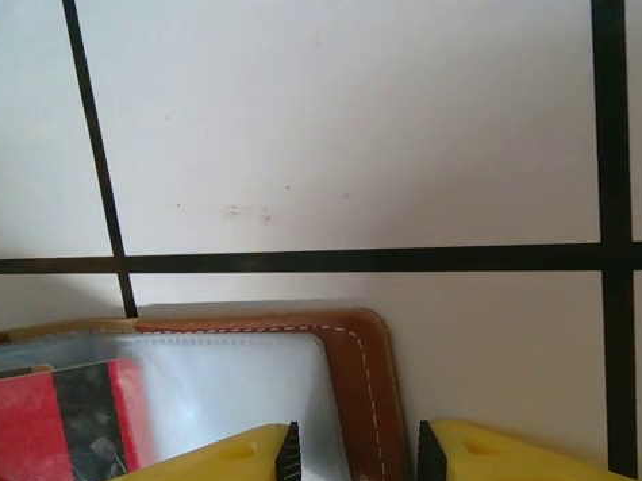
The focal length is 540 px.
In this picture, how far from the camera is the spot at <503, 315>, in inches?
Around 3 in.
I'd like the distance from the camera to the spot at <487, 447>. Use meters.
Around 0.08 m.
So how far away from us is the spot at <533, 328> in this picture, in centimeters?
Around 8 cm.
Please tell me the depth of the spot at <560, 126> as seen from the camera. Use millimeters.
Around 71 mm.
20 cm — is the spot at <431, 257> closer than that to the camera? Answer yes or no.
Yes.
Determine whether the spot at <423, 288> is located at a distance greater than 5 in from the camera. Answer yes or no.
No.
